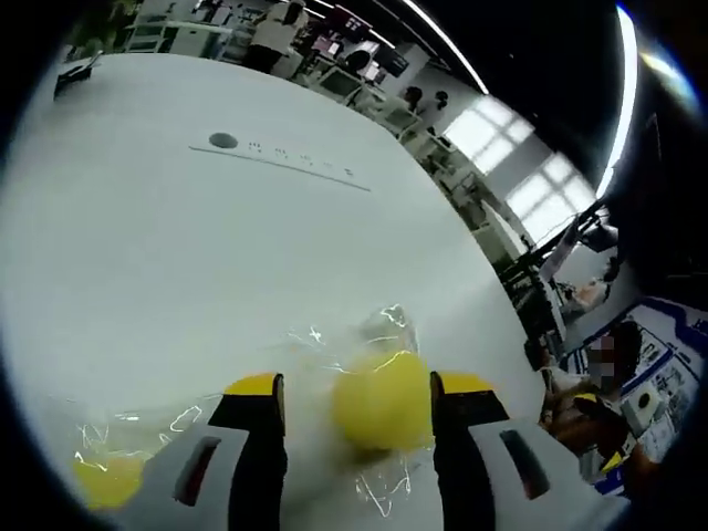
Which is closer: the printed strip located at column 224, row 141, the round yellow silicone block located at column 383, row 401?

the round yellow silicone block

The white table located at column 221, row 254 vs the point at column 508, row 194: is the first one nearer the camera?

yes

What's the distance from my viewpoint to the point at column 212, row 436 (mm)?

approx. 49 mm

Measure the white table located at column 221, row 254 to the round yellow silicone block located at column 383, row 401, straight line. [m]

approx. 0.156 m

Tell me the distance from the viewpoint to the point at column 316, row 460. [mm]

approx. 113 mm

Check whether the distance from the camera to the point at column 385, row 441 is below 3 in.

no

